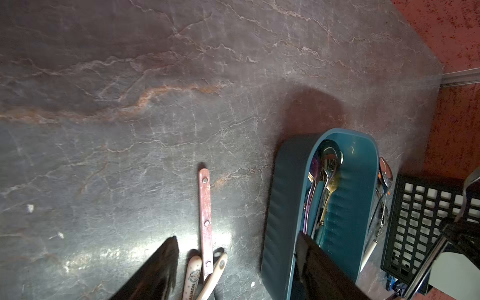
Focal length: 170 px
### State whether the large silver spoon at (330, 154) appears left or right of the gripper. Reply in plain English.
Confirmed: right.

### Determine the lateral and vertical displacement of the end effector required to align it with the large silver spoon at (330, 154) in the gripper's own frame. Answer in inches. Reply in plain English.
Move the gripper 5.9 inches right and 1.7 inches down.

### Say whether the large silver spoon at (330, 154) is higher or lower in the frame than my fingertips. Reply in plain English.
The large silver spoon at (330, 154) is higher in the frame.

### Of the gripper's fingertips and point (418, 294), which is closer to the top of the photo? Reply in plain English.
The gripper's fingertips are closer to the top edge than point (418, 294).

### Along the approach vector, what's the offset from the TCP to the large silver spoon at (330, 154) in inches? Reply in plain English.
Around 6.9 inches to go.

